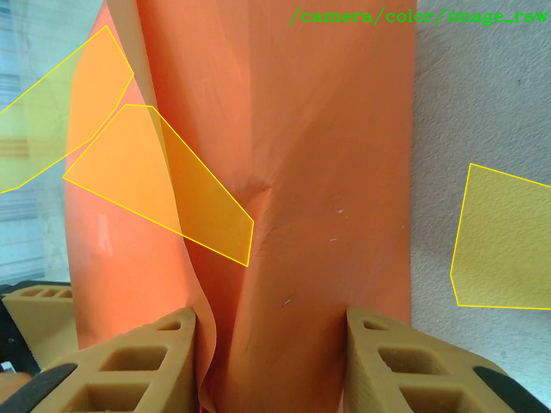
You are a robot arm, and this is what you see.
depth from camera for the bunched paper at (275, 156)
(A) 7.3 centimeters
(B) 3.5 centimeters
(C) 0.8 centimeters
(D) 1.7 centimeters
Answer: (A)
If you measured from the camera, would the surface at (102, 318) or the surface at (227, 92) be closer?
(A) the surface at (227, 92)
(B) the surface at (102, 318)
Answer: (A)
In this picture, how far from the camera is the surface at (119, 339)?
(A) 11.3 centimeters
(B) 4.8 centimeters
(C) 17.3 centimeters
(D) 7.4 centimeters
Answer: (D)
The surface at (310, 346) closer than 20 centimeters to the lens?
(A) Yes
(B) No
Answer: (A)
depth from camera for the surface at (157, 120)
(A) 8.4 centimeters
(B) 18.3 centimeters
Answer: (A)
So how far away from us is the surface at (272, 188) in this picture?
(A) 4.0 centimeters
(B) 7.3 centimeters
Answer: (B)
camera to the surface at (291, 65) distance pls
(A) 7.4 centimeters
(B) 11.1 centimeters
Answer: (A)
